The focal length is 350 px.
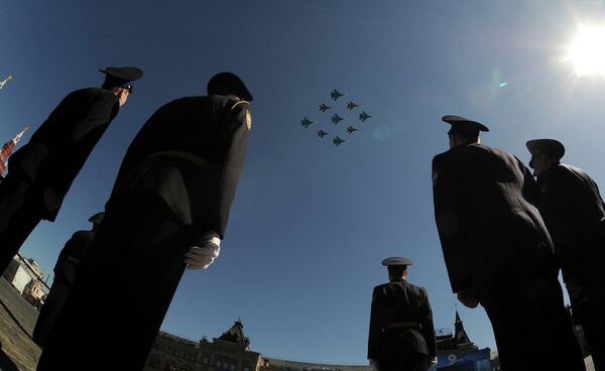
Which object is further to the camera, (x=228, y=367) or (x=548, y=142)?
(x=228, y=367)

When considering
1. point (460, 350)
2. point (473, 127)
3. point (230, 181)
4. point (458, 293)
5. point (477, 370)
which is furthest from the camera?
point (460, 350)

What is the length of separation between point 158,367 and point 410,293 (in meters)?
68.3

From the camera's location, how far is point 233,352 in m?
64.9

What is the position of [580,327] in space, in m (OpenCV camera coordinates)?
(3.45, 1.76, 4.30)

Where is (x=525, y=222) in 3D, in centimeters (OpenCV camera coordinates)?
(175, 29, 271)

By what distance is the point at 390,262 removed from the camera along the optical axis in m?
6.23

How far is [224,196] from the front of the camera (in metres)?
2.16

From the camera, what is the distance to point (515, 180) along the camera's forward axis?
322 centimetres

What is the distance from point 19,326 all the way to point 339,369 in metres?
79.1

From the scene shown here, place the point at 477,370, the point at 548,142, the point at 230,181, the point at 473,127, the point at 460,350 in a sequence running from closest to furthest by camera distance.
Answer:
the point at 230,181
the point at 473,127
the point at 548,142
the point at 477,370
the point at 460,350

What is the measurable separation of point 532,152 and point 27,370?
6.44m

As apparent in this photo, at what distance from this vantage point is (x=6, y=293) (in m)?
9.02

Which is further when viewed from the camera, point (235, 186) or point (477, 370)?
point (477, 370)

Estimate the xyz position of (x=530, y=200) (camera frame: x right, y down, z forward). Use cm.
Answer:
(217, 14, 329)

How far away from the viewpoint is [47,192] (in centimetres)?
342

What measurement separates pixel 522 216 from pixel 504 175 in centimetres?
56

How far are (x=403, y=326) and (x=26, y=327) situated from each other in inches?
269

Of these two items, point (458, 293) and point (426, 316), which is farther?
point (426, 316)

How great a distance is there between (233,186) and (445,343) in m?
67.0

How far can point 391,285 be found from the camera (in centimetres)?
577

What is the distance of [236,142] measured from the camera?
2.42 meters

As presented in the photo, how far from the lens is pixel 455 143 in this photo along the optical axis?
160 inches
